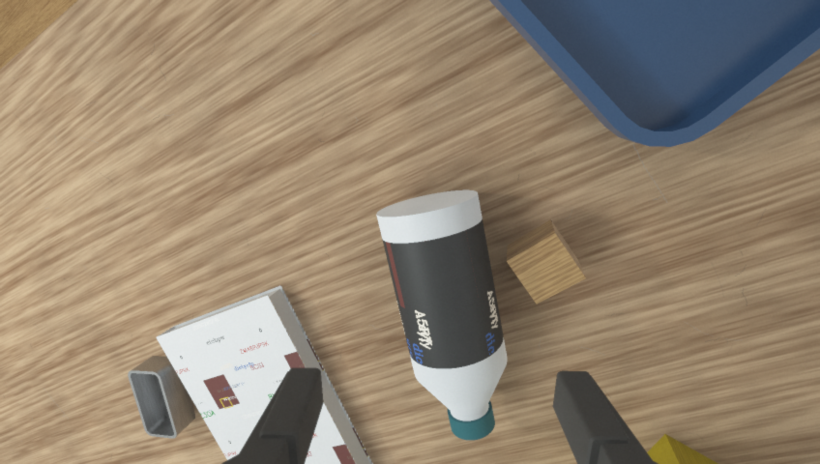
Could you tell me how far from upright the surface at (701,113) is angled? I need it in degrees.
1

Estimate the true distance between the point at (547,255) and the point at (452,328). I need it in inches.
2.7

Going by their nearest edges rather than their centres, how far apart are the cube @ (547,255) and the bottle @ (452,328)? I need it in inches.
0.4

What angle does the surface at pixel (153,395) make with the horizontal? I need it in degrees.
89

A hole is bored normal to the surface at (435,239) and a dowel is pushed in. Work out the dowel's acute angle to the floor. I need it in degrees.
75

